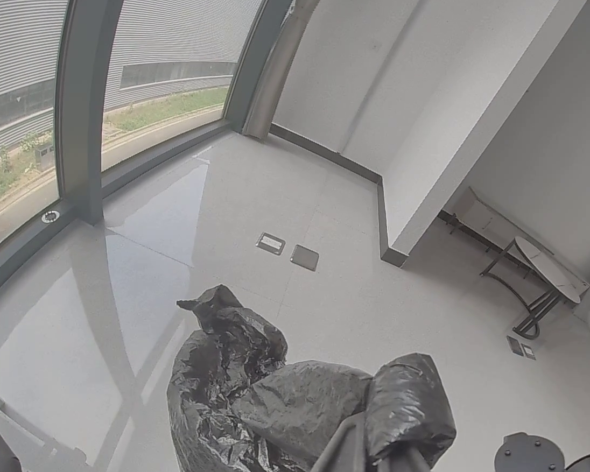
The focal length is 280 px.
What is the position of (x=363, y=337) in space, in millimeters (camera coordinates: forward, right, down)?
(1031, 263, 403)

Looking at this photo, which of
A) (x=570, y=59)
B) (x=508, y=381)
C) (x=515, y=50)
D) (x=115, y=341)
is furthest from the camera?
(x=570, y=59)

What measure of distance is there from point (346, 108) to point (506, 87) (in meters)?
1.504

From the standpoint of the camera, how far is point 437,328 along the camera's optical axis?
1.215m

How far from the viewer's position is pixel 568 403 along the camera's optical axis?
3.259 feet

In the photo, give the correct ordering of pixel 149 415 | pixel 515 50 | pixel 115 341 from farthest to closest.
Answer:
pixel 515 50 > pixel 115 341 > pixel 149 415

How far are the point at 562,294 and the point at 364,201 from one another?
62.49 inches

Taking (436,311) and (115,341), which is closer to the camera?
(115,341)

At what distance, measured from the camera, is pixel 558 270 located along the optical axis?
1.574 meters

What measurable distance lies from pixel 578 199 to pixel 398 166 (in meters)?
2.049

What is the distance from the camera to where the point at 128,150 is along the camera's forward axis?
4.238ft

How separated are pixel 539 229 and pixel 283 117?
9.137 ft

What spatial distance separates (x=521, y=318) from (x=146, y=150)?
8.947 feet

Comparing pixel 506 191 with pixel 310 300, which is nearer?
pixel 310 300

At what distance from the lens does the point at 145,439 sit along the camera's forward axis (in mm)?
546

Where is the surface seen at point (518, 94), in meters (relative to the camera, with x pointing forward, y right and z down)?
(0.931, 0.945, -0.683)

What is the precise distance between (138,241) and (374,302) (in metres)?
1.026

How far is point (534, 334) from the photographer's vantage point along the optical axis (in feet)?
4.844

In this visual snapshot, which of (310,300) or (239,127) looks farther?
(239,127)

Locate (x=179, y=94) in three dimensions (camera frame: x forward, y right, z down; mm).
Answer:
(1499, -669, -791)

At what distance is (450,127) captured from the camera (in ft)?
4.395

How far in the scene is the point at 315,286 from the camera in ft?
3.876

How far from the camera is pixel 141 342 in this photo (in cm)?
75.0
